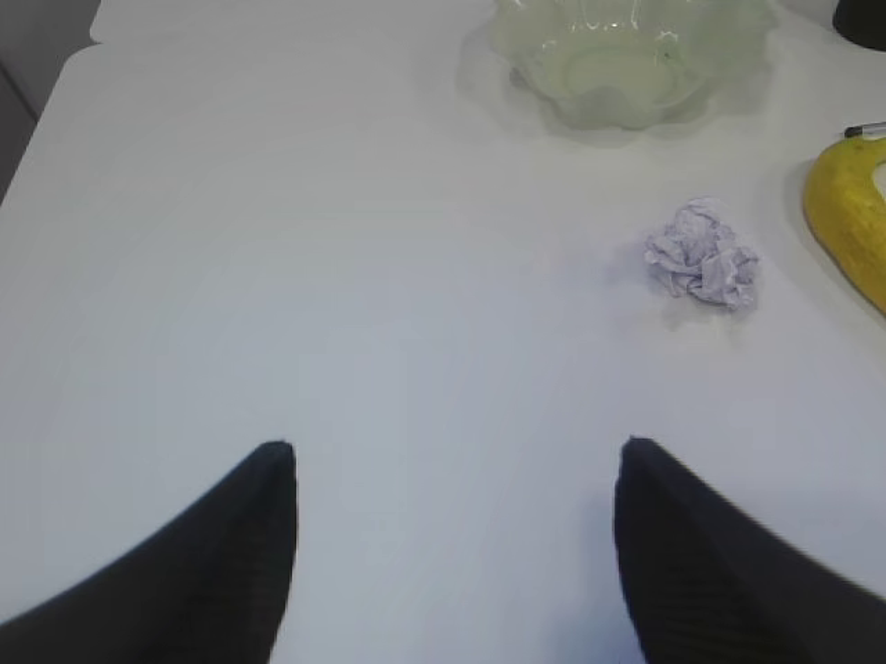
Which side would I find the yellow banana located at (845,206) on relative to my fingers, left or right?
From what I can see, right.
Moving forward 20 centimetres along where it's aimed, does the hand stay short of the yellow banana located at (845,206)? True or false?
True.
